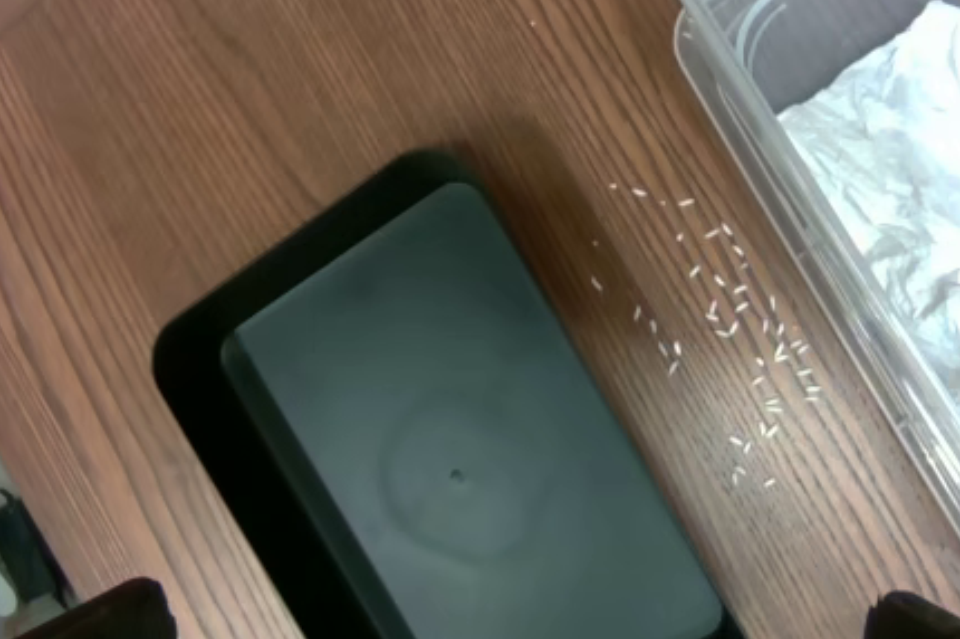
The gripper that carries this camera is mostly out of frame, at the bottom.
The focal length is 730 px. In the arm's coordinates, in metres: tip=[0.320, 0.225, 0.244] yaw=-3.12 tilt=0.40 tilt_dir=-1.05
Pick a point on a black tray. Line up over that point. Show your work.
Black tray: at (452, 474)
Spot straight below the gripper: (625, 379)
Error right in the picture: about -0.086 m
Error up in the picture: about -0.052 m
Picture right, in the arm's axes = (cos(yaw), sin(yaw)) = (cos(-3.12), sin(-3.12)) = (-1.000, -0.022)
Picture up, in the arm's axes = (-sin(yaw), cos(yaw)) = (0.022, -1.000)
Move = error right * picture right + error up * picture up = -0.086 * (-1.000, -0.022) + (-0.052) * (0.022, -1.000) = (0.085, 0.054) m
Goal = tip + move = (0.320, 0.225) + (0.085, 0.054) = (0.405, 0.279) m
Length of the move = sqrt(0.085^2 + 0.054^2) = 0.101 m
Already lined up (within 0.02 m)? 0.101 >= 0.02, so no
